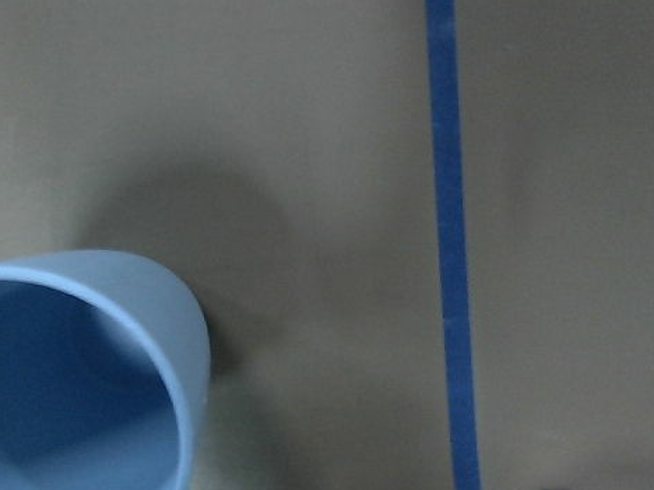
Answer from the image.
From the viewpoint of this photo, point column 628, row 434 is 0.248 m away.
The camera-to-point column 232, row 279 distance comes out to 0.235 m.
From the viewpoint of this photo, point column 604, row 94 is 0.231 m away.
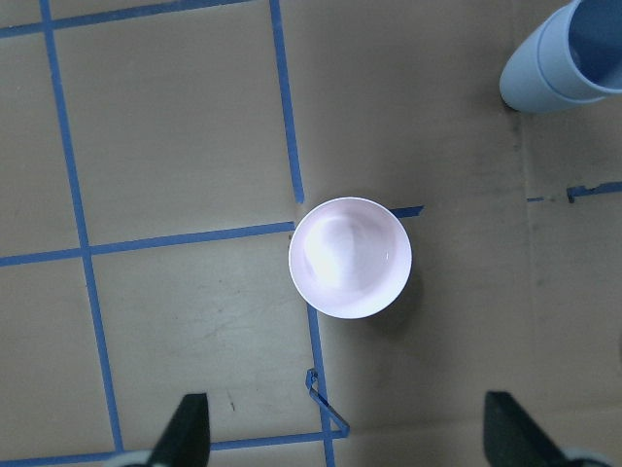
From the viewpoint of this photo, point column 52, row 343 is 0.502 m away.
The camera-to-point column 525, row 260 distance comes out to 0.474 m.
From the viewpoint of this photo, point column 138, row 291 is 0.492 m away.
